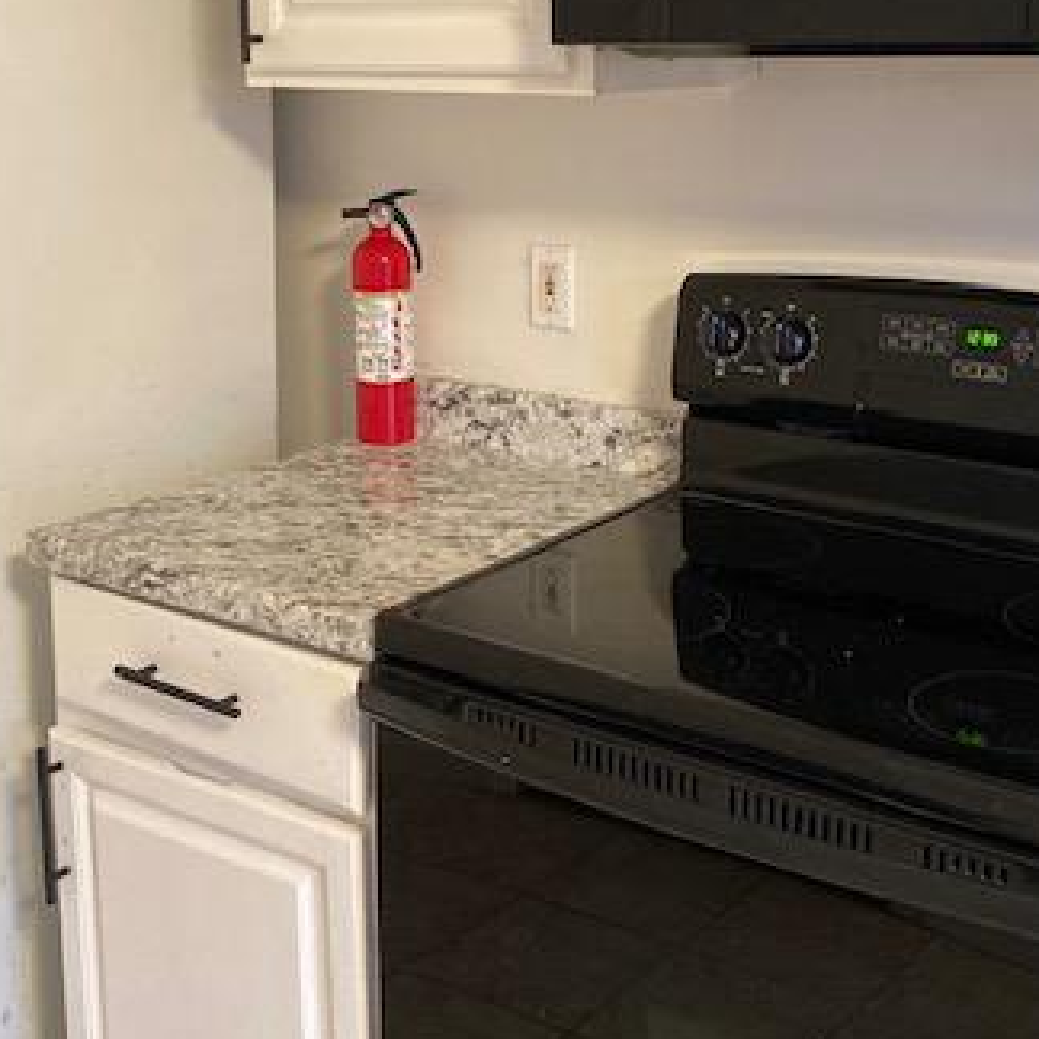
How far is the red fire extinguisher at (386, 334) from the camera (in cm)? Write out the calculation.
Opposite edges: (380, 195), (391, 447)
True size ≈ 32.9 cm
Size in the image = √((391 − 380)² + (447 − 195)²) = 252 px
Focal length ≈ 1710 px
Depth = focal length × true size / size in the image = 1710 × 32.9 / 252 = 223.2 cm
